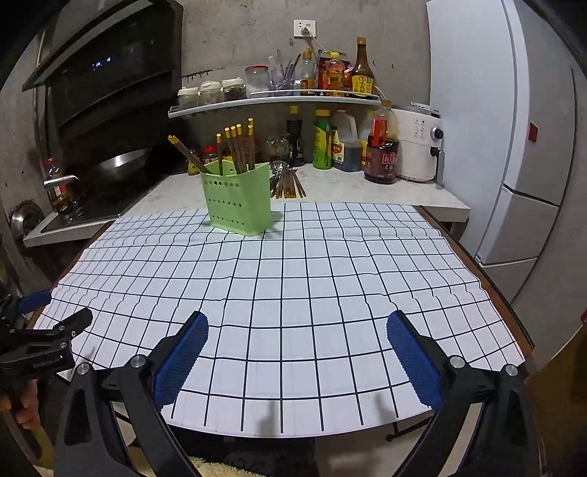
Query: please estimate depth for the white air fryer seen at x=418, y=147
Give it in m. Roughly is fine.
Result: approximately 0.67 metres
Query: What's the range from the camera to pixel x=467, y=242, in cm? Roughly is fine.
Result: approximately 64 centimetres
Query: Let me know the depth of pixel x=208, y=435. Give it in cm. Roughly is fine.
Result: approximately 16 centimetres
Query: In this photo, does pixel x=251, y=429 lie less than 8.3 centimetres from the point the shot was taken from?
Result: no
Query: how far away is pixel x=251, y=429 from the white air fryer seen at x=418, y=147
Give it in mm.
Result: approximately 885 millimetres
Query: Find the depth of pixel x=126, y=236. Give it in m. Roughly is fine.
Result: approximately 0.46 metres
